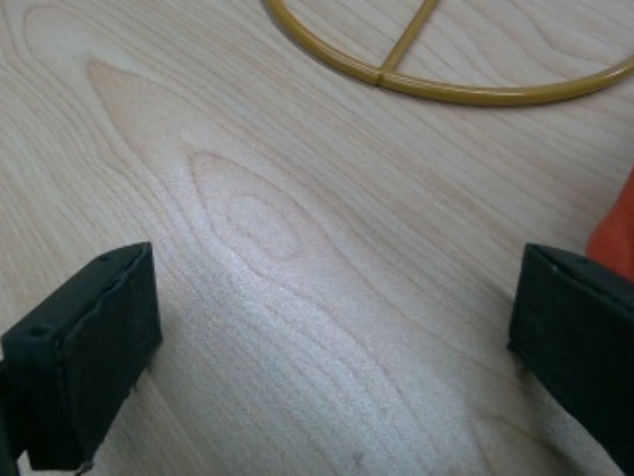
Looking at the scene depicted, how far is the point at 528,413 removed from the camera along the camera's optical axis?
0.308 ft

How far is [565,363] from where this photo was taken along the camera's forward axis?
0.246 ft

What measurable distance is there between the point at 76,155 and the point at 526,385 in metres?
0.13

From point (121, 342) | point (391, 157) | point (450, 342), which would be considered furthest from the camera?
point (391, 157)

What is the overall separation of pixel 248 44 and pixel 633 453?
14.7 cm

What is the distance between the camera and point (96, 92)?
0.447 feet

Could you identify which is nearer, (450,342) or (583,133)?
(450,342)

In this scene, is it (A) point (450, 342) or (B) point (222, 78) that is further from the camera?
(B) point (222, 78)

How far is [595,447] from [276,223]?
0.283 feet

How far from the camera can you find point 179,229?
0.370 ft

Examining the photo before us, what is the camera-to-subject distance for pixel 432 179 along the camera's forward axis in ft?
0.40

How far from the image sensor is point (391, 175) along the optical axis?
123mm

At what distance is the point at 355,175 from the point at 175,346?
0.216 ft

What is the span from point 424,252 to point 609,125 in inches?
2.97

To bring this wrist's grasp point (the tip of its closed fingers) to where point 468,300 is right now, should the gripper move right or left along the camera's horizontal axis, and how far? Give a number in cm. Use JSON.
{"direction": "right", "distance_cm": 3.3}

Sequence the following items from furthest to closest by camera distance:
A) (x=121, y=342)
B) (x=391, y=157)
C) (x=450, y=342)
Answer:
1. (x=391, y=157)
2. (x=450, y=342)
3. (x=121, y=342)

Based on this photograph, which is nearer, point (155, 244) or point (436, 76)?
point (155, 244)

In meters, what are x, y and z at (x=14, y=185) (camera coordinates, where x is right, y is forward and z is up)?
(-0.086, 0.118, 0.015)

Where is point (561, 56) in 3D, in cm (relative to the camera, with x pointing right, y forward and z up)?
(8.2, 14.8, 6.1)

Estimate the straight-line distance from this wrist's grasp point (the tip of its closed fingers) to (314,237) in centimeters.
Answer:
0.8

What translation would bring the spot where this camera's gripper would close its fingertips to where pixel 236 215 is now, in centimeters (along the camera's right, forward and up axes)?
(-2.5, 0.3, 1.3)

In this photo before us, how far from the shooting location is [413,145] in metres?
0.13

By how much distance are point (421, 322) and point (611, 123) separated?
0.297 feet

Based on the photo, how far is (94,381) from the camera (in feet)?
0.21

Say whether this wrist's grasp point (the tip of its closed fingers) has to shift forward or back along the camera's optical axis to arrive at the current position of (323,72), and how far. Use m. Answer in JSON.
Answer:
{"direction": "forward", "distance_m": 0.029}

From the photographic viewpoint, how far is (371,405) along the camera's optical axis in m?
0.09

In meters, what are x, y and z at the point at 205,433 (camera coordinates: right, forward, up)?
(-0.024, 0.090, -0.041)
